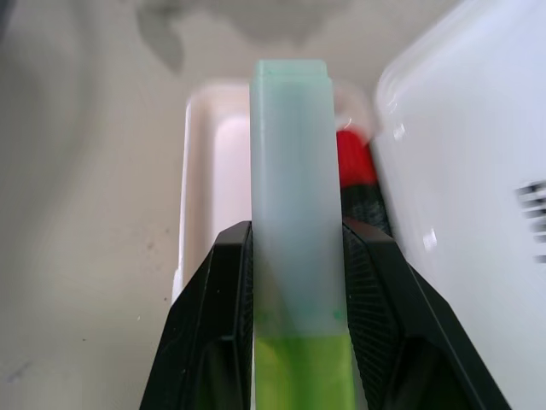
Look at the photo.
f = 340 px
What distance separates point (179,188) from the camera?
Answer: 14.6 cm.
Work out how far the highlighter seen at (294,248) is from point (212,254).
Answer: 2.4 cm.
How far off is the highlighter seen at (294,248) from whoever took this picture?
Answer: 8.8 cm.
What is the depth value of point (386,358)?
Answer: 6.2 cm.
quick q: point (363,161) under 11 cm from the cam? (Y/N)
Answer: N.
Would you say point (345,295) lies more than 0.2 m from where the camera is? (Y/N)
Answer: N.
